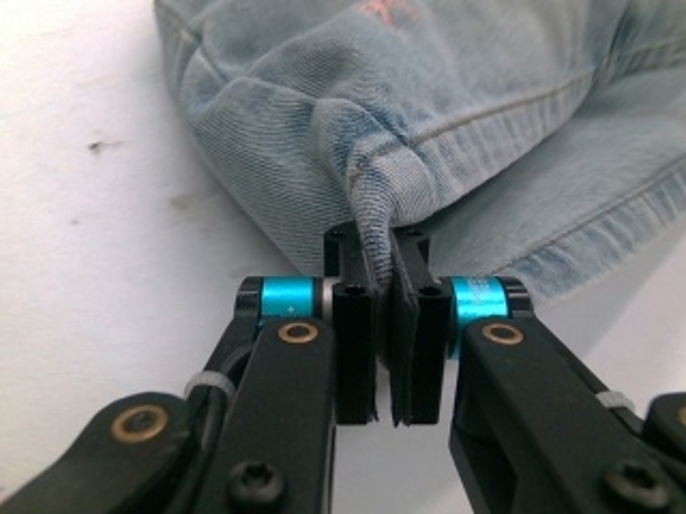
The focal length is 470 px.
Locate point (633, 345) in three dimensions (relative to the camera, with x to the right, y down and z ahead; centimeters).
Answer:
(11.1, 3.4, 18.0)

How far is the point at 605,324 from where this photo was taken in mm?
185

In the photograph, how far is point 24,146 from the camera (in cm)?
19.5

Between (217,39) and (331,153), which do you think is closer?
(331,153)

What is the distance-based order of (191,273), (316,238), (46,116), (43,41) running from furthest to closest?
(43,41)
(46,116)
(191,273)
(316,238)

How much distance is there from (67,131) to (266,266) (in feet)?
0.380

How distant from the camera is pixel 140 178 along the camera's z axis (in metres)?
0.192

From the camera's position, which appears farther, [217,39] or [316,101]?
[217,39]

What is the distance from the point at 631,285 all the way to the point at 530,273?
7.6cm

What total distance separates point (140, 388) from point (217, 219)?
72 millimetres

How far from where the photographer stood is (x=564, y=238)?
16.0 centimetres

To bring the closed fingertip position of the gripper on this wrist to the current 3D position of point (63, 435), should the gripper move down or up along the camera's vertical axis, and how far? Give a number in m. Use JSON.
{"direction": "down", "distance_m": 0.043}

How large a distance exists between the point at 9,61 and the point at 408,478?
0.874ft

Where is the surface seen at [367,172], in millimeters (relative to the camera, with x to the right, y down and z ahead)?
(6, -20, 110)

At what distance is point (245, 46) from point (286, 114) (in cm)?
5.0

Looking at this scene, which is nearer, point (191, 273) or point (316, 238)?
point (316, 238)

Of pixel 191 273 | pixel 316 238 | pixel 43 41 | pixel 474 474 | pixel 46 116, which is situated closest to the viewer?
pixel 474 474

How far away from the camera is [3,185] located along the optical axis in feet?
0.591

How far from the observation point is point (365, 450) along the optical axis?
139mm

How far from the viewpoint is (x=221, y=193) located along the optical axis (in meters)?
0.194

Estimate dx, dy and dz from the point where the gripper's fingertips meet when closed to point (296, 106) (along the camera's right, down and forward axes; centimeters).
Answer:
(-2.0, -5.1, 2.0)

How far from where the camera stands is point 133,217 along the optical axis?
18.0 centimetres

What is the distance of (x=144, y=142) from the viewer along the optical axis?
0.206 metres

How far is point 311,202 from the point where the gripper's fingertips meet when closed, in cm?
3.2

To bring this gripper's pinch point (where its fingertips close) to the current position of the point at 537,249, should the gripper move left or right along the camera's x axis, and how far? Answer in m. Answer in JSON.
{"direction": "right", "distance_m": 0.058}

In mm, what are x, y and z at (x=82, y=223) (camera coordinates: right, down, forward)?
(-100, -13, 174)

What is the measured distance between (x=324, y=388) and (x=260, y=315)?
3.2cm
